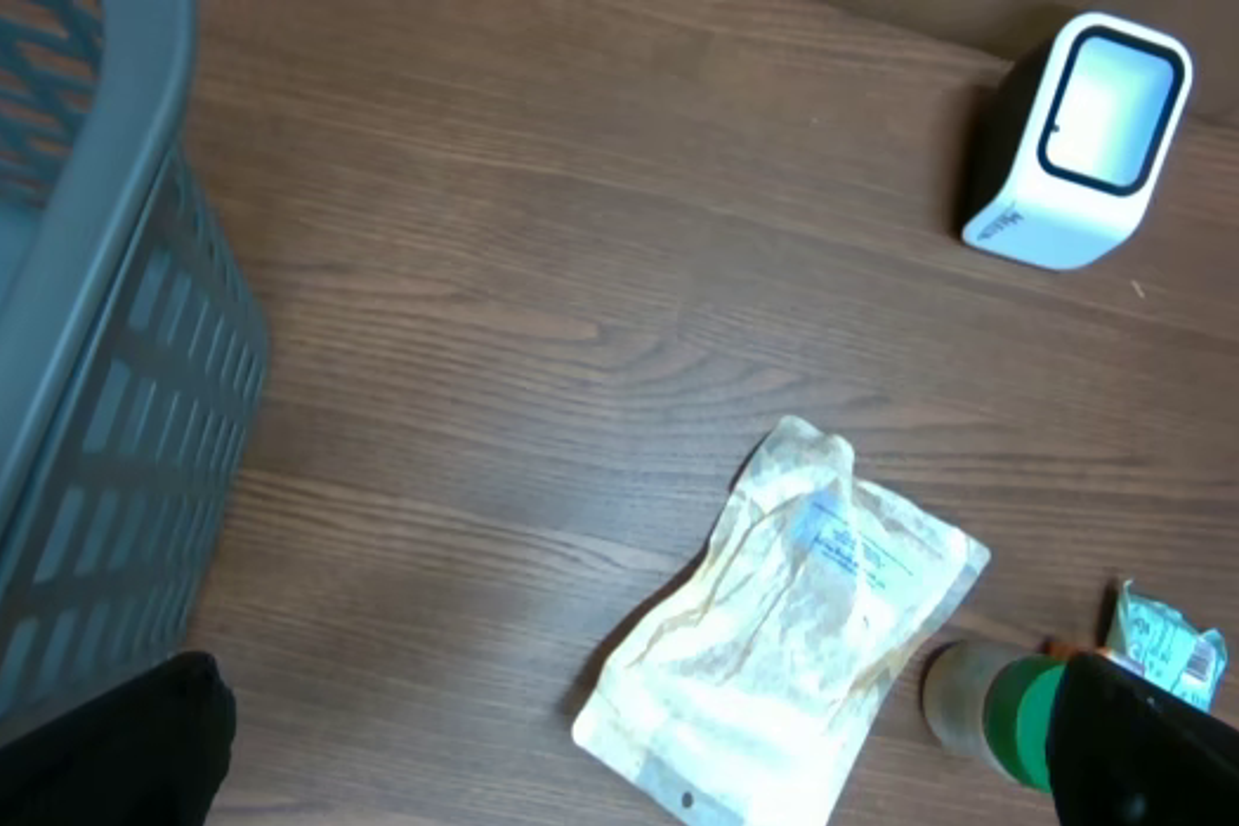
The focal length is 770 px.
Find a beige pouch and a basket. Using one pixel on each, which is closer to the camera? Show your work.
Beige pouch: pixel (730, 709), depth ≈ 40.9 cm
Basket: pixel (60, 326), depth ≈ 15.7 cm
Depths: 15.7 < 40.9
Closer to the camera: basket
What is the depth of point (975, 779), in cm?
45.1
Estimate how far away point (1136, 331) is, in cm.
51.0
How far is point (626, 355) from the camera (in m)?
0.456
